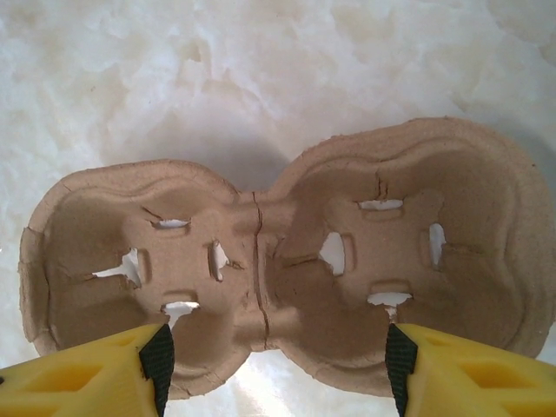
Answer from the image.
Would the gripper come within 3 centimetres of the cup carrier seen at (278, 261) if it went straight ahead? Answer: yep
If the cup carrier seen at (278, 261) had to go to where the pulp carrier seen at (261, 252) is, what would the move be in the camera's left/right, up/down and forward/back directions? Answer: left by 0.7 centimetres / up by 0.5 centimetres / back by 1.1 centimetres
